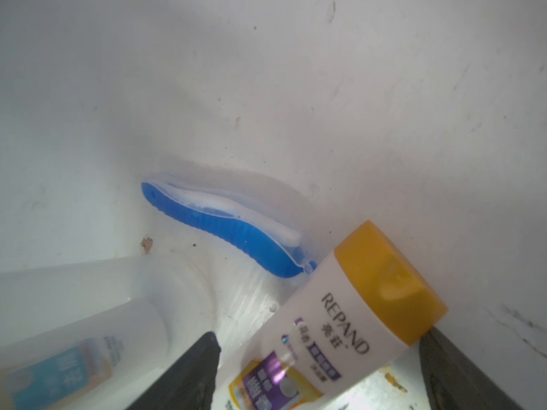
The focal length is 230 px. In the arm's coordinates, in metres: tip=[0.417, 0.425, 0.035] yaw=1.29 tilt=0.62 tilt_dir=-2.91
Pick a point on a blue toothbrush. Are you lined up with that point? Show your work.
Blue toothbrush: pixel (226, 229)
Spot straight below the gripper: (317, 328)
Offset right in the image ≈ -0.042 m
Offset up in the image ≈ 0.042 m
Image right, in the arm's axes = (cos(yaw), sin(yaw)) = (cos(1.29), sin(1.29)) = (0.277, 0.961)
Image up, in the arm's axes = (-sin(yaw), cos(yaw)) = (-0.961, 0.277)
Move = offset right × image right + offset up × image up = -0.042 × (0.277, 0.961) + 0.042 × (-0.961, 0.277) = (-0.052, -0.029) m
Goal = tip + move = (0.417, 0.425) + (-0.052, -0.029) = (0.365, 0.396) m
Distance to move = √((-0.052)² + (-0.029)²) = 0.060 m
Lined up (within 0.02 m)? 0.060 ≥ 0.02, so no
